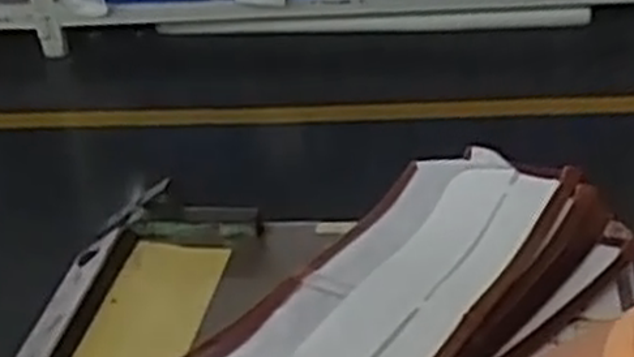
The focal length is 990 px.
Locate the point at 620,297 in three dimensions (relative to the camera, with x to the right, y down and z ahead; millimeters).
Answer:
(153, 60, 495)

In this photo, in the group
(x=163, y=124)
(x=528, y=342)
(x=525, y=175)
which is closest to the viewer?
(x=528, y=342)

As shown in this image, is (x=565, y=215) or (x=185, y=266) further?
(x=185, y=266)

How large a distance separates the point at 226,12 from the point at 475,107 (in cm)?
80.4

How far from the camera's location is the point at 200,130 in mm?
2628

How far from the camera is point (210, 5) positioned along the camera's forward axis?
9.045ft

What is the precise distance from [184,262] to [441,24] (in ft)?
7.429

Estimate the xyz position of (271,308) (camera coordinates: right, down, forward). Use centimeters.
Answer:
(-2.2, 6.4, 48.8)

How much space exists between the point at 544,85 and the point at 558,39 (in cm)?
19.8

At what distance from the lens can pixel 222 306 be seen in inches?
20.29

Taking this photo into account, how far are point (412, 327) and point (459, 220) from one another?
0.086 metres

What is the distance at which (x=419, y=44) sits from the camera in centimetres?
283.4

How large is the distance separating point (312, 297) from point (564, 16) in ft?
7.611

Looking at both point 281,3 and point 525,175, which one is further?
point 281,3

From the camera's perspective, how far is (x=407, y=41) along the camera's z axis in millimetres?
2823

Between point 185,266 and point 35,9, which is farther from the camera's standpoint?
point 35,9

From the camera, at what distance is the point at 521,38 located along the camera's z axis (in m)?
2.754

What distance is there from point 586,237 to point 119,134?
7.360 feet

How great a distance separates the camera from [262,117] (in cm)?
256.4

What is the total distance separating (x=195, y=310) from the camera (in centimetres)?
52.3

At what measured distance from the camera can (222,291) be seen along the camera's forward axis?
0.526 metres

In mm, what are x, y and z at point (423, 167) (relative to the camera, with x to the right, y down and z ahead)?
(61, -6, 571)

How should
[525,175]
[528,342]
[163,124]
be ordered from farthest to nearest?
[163,124] > [525,175] > [528,342]
